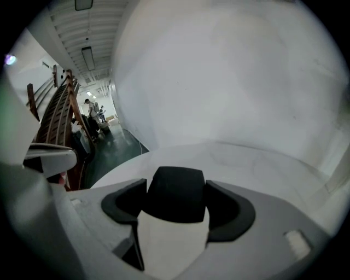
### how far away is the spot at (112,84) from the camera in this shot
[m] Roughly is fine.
1.85

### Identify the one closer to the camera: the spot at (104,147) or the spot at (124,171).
spot at (124,171)

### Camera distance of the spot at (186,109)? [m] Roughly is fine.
0.44

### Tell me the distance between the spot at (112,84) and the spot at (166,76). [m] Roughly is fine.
2.70

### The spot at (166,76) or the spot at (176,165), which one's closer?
spot at (176,165)

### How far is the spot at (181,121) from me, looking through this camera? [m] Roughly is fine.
0.51

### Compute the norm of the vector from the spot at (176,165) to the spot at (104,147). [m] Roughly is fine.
2.58

